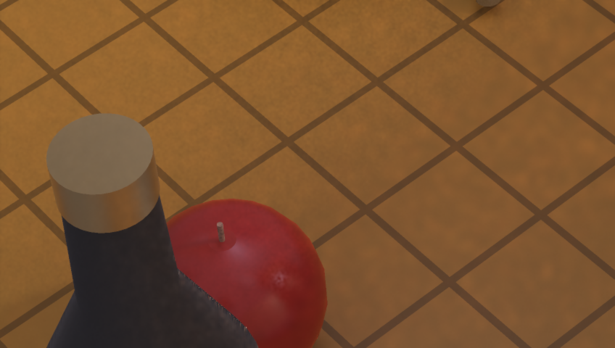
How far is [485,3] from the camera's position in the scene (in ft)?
3.299

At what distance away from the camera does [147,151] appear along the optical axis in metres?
0.566

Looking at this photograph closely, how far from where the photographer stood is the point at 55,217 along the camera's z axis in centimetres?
94.4

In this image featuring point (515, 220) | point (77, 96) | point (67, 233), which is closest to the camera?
point (67, 233)

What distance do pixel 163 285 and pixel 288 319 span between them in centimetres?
23.5

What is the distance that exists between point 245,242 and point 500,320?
130mm

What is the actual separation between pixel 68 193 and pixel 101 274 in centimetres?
3.5

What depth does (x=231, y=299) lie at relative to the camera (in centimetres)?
82.1

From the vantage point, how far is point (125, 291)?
0.591 meters

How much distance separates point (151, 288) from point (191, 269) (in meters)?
0.232

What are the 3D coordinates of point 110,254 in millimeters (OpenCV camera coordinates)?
(-56, 23, 578)

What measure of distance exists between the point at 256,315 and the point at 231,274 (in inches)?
0.77

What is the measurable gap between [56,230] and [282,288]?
155 mm

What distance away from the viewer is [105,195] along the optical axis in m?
0.558

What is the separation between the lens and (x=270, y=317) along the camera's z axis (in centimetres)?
82.5

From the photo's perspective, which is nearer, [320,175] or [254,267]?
[254,267]

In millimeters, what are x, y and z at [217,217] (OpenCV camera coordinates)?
(-37, 18, 842)

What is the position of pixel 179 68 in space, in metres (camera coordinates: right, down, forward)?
(-0.063, -0.052, 1.001)

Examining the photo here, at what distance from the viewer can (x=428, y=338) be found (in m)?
0.887

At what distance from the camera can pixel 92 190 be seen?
1.831ft

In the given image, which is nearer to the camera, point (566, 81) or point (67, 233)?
point (67, 233)

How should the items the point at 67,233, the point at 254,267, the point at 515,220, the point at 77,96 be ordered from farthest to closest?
the point at 77,96, the point at 515,220, the point at 254,267, the point at 67,233
